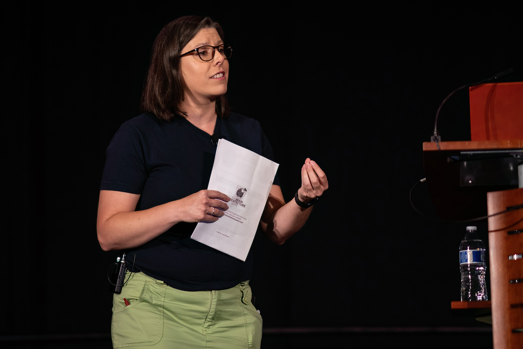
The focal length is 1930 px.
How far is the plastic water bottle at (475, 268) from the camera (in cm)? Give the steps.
Opposite edges: (471, 226), (474, 301)
Actual size across the line of sight ≈ 23.3 cm
Size in the image = √((474 − 471)² + (301 − 226)²) = 75 px
Depth = focal length × actual size / size in the image = 1930 × 23.3 / 75 = 599.6 cm
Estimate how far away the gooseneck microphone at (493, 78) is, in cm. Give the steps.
Opposite edges: (512, 68), (437, 149)
Actual size across the line of sight ≈ 28.5 cm
Size in the image = √((512 − 437)² + (149 − 68)²) = 110 px
Depth = focal length × actual size / size in the image = 1930 × 28.5 / 110 = 500.0 cm
